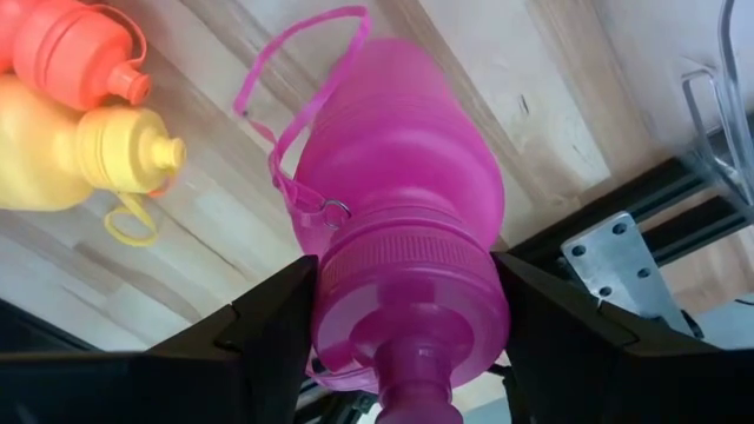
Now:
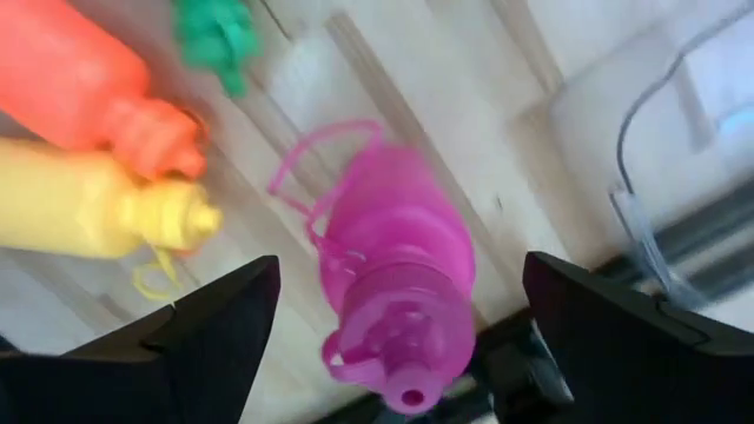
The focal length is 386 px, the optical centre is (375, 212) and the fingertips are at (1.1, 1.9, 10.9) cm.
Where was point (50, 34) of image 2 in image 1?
out of view
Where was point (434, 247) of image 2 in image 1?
[448, 188]
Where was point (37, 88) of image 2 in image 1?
out of view
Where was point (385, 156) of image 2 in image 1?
[377, 50]
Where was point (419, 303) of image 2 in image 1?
[430, 288]
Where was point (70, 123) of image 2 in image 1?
out of view
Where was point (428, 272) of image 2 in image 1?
[440, 237]
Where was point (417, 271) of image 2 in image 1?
[424, 238]
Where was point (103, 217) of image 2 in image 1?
[29, 163]
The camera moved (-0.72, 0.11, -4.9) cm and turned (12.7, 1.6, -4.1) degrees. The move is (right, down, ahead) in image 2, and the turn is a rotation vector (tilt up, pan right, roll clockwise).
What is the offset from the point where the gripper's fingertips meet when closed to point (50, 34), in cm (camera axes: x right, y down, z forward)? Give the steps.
Match in image 1: out of view, so can't triangulate
Estimated depth ≈ 20.2 cm
Right of the camera ≈ -17.3 cm
Down from the camera ≈ -9.4 cm
From the fingertips = (right, down, depth) - fingertips = (-17.3, -9.4, 20.2) - (1.1, 1.9, 10.9) = (-18.4, -11.3, 9.3) cm
Would closing now pinch that exact spot? no
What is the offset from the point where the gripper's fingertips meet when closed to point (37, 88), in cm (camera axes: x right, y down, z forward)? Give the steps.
Match in image 1: out of view, so can't triangulate
Estimated depth ≈ 20.5 cm
Right of the camera ≈ -18.3 cm
Down from the camera ≈ -6.6 cm
From the fingertips = (right, down, depth) - fingertips = (-18.3, -6.6, 20.5) - (1.1, 1.9, 10.9) = (-19.4, -8.5, 9.6) cm
Would closing now pinch that exact spot? no
